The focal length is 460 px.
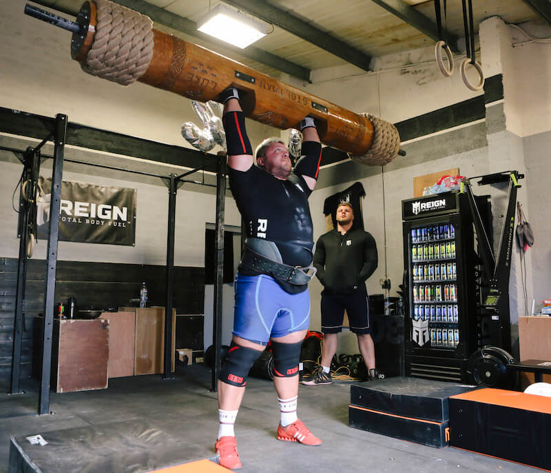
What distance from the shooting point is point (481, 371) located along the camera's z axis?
3760 mm

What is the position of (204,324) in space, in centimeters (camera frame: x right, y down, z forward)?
(-104, 128, 665)

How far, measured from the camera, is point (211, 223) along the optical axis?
22.6ft

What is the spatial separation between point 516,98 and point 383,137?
247 cm

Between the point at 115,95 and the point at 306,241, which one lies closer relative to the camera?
the point at 306,241

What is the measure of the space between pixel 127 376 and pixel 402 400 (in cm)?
360

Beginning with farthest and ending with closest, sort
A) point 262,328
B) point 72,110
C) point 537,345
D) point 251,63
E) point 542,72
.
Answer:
point 251,63 → point 72,110 → point 542,72 → point 537,345 → point 262,328

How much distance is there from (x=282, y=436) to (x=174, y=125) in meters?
5.10

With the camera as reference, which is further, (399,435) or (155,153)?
(155,153)

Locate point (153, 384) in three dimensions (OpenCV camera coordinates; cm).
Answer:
(-127, 154, 476)

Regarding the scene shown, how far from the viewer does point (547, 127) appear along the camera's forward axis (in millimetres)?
4531

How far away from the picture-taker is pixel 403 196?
5637mm

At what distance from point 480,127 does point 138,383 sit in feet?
14.9

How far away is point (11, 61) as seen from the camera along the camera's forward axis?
529 centimetres

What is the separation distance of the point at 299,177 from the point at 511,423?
1719 mm

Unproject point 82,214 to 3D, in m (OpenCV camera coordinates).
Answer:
(-2.38, -0.27, 5.67)

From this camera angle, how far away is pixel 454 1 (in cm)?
461

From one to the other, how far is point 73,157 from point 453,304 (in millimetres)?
4741

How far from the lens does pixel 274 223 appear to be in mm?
2453

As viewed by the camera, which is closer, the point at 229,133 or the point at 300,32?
the point at 229,133

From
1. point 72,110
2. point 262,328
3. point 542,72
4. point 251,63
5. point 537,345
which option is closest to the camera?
point 262,328

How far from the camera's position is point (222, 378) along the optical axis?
7.57 ft

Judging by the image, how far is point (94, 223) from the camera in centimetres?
577
